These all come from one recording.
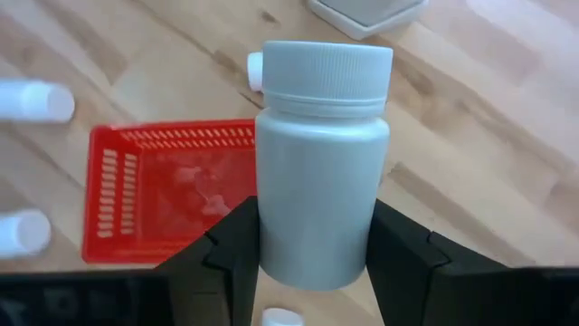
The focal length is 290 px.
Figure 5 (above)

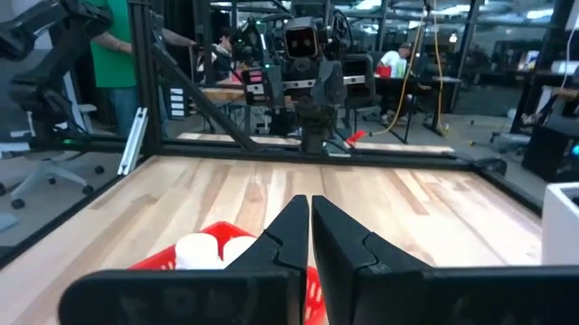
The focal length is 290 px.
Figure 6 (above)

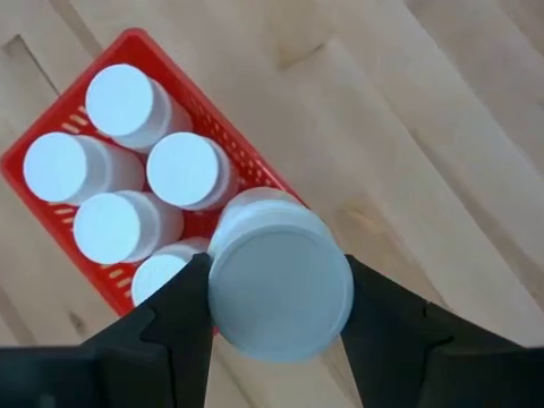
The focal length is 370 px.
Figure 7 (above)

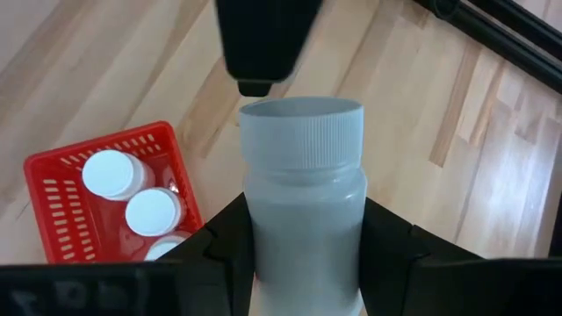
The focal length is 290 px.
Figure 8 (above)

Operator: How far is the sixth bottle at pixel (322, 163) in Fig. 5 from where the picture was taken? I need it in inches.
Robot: Somewhere near 3.0 in.
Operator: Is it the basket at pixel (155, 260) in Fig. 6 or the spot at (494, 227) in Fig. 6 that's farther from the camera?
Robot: The spot at (494, 227) in Fig. 6 is the more distant one.
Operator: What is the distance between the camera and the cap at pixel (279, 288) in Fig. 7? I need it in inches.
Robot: Somewhere near 3.5 in.
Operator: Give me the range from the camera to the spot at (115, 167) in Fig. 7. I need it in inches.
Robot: 7.5 in, roughly.
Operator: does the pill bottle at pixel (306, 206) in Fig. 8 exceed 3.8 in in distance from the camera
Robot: No
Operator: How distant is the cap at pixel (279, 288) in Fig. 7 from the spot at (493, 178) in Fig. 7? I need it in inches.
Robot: approx 8.1 in
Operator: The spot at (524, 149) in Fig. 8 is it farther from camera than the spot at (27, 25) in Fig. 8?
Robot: Yes
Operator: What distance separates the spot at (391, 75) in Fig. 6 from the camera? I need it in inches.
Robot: Close to 143.2 in.
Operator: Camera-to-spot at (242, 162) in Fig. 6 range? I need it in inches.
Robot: 25.6 in from the camera.
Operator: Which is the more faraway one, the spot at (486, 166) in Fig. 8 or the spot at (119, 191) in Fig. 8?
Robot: I think the spot at (486, 166) in Fig. 8.
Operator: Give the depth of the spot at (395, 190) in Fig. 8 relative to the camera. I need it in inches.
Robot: Its depth is about 13.5 in.
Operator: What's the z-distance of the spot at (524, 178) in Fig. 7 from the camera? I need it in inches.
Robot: I'd estimate 9.4 in.
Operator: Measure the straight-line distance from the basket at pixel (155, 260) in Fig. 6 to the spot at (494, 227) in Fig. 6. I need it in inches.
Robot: approx 18.7 in
